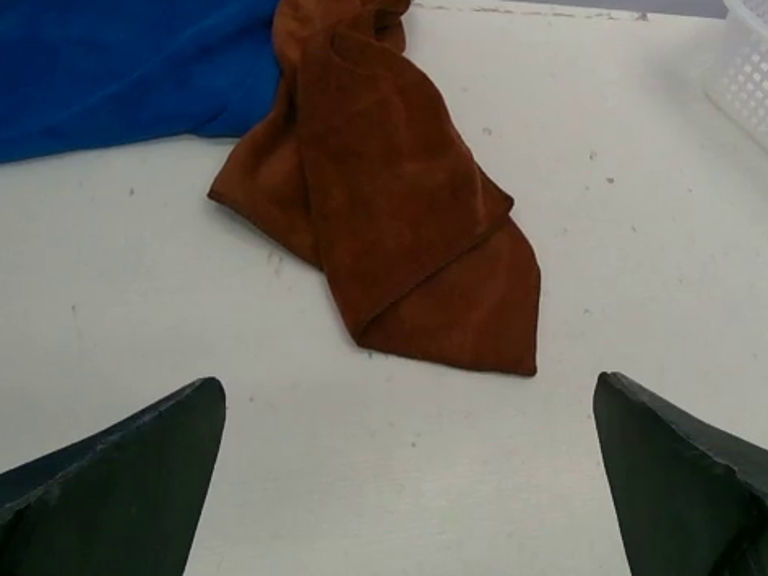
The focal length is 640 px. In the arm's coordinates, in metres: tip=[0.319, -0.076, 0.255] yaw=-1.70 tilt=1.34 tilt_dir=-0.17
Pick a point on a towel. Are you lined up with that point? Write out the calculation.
Towel: at (51, 54)
Going straight down, the gripper lands at: (353, 523)
Gap right in the image ≈ -0.235 m
Gap up in the image ≈ 0.300 m
Image right, in the arm's axes = (cos(yaw), sin(yaw)) = (cos(-1.70), sin(-1.70)) = (-0.129, -0.992)
Image up, in the arm's axes = (-sin(yaw), cos(yaw)) = (0.992, -0.129)
Move = gap right × image right + gap up × image up = -0.235 × (-0.129, -0.992) + 0.300 × (0.992, -0.129) = (0.328, 0.194) m
Target = tip + move = (0.319, -0.076) + (0.328, 0.194) = (0.647, 0.118) m
Length of the move = √(0.328² + 0.194²) = 0.381 m
Lined up (within 0.02 m)? 0.381 ≥ 0.02, so no
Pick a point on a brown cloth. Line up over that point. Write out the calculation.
Brown cloth: at (358, 172)
Going straight down, the gripper lands at: (353, 523)
Gap right in the image ≈ -0.014 m
Gap up in the image ≈ 0.221 m
Image right, in the arm's axes = (cos(yaw), sin(yaw)) = (cos(-1.70), sin(-1.70)) = (-0.129, -0.992)
Image up, in the arm's axes = (-sin(yaw), cos(yaw)) = (0.992, -0.129)
Move = gap right × image right + gap up × image up = -0.014 × (-0.129, -0.992) + 0.221 × (0.992, -0.129) = (0.221, -0.015) m
Target = tip + move = (0.319, -0.076) + (0.221, -0.015) = (0.540, -0.091) m
Length of the move = √(0.221² + (-0.015)²) = 0.222 m
Lined up before the move (within 0.02 m)? 0.222 ≥ 0.02, so no
